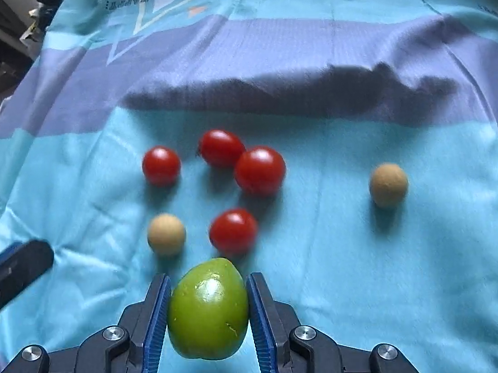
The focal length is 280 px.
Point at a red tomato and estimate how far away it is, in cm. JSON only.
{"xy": [259, 173], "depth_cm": 16.3}
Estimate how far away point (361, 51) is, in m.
0.164
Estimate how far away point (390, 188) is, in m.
0.134
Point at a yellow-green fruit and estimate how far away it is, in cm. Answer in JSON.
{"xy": [209, 301], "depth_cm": 10.3}
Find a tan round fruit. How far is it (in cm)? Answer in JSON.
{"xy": [166, 232], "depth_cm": 16.8}
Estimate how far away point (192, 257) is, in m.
0.178
